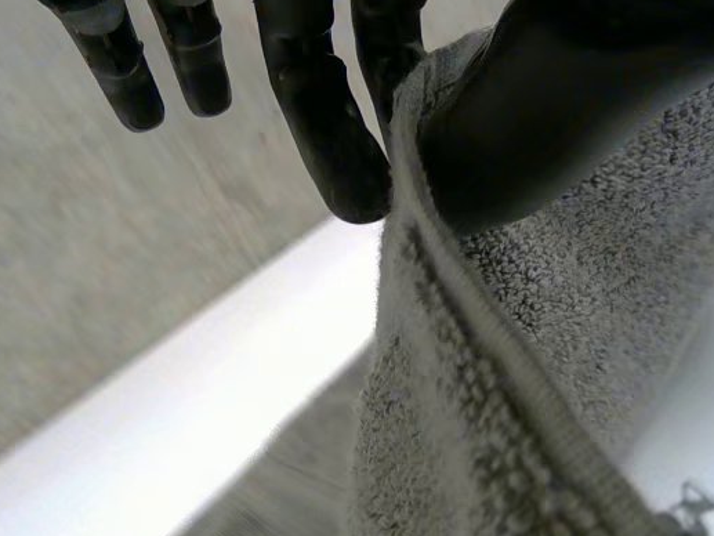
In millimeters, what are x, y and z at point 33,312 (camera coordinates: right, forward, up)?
(-364, 616, -51)

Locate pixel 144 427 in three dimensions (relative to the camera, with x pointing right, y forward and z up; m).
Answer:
(-0.205, 0.525, -0.154)

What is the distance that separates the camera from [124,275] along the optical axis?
66.5 cm

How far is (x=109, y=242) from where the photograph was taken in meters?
0.65

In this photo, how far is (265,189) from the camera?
2.486ft

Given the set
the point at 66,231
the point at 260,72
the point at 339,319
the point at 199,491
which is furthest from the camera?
the point at 260,72

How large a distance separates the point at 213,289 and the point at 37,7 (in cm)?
37.4

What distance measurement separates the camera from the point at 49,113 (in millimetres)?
609

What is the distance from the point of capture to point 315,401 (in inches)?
17.30

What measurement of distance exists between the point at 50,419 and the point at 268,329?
28.6 cm

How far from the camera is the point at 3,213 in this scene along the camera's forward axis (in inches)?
23.35

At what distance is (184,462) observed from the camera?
0.45 metres

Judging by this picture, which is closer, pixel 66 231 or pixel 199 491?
pixel 199 491

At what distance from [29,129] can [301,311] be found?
14.18 inches

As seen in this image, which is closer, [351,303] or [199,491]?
[199,491]

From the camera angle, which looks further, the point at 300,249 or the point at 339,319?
the point at 300,249

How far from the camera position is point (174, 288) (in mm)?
700

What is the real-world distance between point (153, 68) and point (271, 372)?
41.1 centimetres

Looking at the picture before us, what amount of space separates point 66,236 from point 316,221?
328 mm

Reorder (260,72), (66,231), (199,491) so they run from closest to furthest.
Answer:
(199,491), (66,231), (260,72)

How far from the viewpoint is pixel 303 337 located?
0.54m

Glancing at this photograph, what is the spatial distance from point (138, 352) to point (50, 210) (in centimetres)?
19.7

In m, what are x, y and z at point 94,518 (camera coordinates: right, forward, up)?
(-0.209, 0.433, -0.200)
